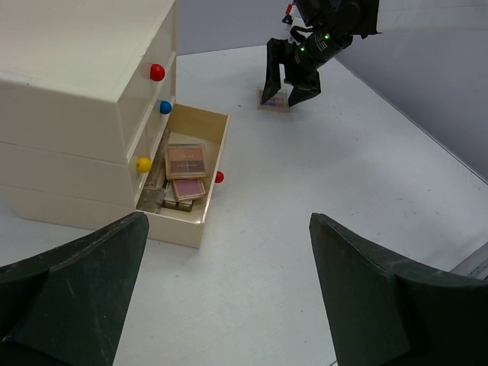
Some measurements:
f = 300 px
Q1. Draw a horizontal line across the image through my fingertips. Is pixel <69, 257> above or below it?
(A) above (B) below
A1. B

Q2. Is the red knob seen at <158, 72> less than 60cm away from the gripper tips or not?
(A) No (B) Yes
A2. B

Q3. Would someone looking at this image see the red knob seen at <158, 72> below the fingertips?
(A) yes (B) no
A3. B

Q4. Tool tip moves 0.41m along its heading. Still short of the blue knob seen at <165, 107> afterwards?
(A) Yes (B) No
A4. B

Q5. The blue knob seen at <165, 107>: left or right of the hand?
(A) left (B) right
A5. A

